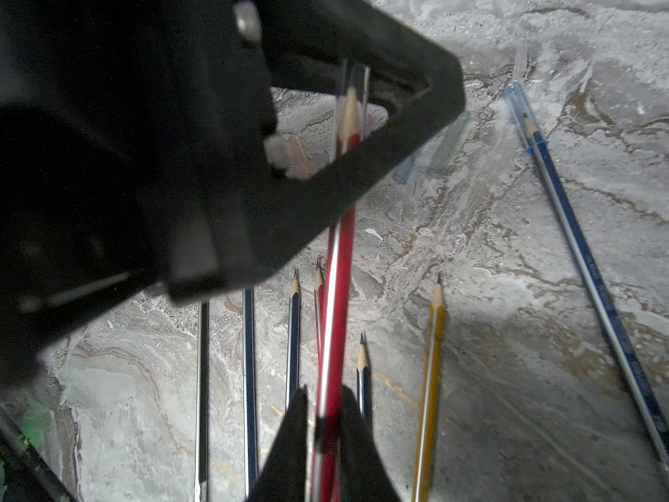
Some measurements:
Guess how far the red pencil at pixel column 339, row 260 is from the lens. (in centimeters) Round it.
8
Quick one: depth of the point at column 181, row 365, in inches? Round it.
9
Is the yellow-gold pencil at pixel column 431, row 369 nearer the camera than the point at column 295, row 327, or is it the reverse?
yellow-gold pencil at pixel column 431, row 369
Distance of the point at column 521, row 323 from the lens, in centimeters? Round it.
15
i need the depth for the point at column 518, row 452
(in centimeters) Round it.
14
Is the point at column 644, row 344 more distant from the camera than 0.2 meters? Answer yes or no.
no
